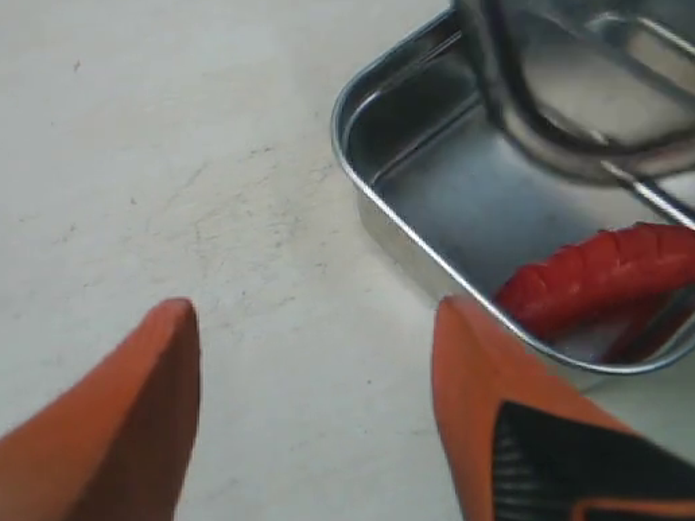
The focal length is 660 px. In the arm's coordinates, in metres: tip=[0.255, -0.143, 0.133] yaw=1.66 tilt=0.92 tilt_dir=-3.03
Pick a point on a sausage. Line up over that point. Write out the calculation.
Sausage: at (606, 273)
Where the gripper would land: (319, 475)
Error right in the image ≈ 0.106 m
Error up in the image ≈ 0.065 m
Image right, in the arm's axes = (cos(yaw), sin(yaw)) = (cos(1.66), sin(1.66)) = (-0.089, 0.996)
Image up, in the arm's axes = (-sin(yaw), cos(yaw)) = (-0.996, -0.089)
Move = error right × image right + error up × image up = 0.106 × (-0.089, 0.996) + 0.065 × (-0.996, -0.089) = (-0.074, 0.100) m
Goal = tip + move = (0.255, -0.143) + (-0.074, 0.100) = (0.181, -0.043) m
Distance to move = √((-0.074)² + 0.100²) = 0.124 m
Lined up to begin with (within 0.02 m)? 0.124 ≥ 0.02, so no
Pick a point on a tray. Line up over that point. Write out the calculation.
Tray: at (350, 123)
Where the gripper would land: (319, 475)
Error right in the image ≈ 0.013 m
Error up in the image ≈ 0.124 m
Image right, in the arm's axes = (cos(yaw), sin(yaw)) = (cos(1.66), sin(1.66)) = (-0.089, 0.996)
Image up, in the arm's axes = (-sin(yaw), cos(yaw)) = (-0.996, -0.089)
Move = error right × image right + error up × image up = 0.013 × (-0.089, 0.996) + 0.124 × (-0.996, -0.089) = (-0.125, 0.002) m
Goal = tip + move = (0.255, -0.143) + (-0.125, 0.002) = (0.130, -0.141) m
Distance to move = √((-0.125)² + 0.002²) = 0.125 m
Lined up to begin with (within 0.02 m)? 0.125 ≥ 0.02, so no
